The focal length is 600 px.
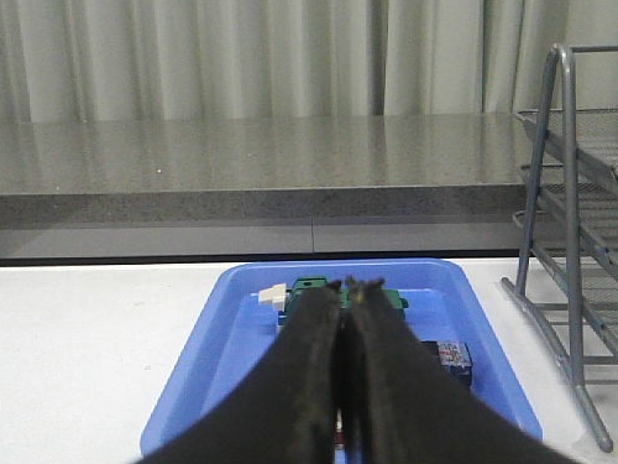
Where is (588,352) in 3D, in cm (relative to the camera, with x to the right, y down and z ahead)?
(24.1, 10.3, 52.2)

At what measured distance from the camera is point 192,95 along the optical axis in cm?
134.1

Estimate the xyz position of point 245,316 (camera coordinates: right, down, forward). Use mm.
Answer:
(-65, 86, 635)

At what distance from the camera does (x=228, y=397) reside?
0.080 metres

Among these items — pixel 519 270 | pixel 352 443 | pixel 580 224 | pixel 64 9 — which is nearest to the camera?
pixel 352 443

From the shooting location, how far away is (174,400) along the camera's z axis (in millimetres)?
461

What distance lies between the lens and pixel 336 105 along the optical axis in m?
1.287

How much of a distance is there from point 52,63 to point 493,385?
3.944 ft

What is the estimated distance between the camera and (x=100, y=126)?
1295 mm

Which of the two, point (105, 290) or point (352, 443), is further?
point (105, 290)

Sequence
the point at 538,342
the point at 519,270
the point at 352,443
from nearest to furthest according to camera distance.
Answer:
the point at 352,443 < the point at 538,342 < the point at 519,270

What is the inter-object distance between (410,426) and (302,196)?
0.701 m

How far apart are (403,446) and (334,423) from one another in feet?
0.067

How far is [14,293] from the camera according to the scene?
2.398 ft

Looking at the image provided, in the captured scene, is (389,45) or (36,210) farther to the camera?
(389,45)

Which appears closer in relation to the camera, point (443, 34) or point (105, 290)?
point (105, 290)

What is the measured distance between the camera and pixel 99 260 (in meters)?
0.825

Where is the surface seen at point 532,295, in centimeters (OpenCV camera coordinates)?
(23.6, 6.7, 64.0)

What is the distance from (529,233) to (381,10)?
2.514 ft

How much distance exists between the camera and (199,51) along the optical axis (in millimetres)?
1314

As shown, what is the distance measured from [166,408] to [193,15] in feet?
3.392

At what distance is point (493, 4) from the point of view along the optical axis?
1167 mm

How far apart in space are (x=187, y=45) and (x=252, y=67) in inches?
6.15
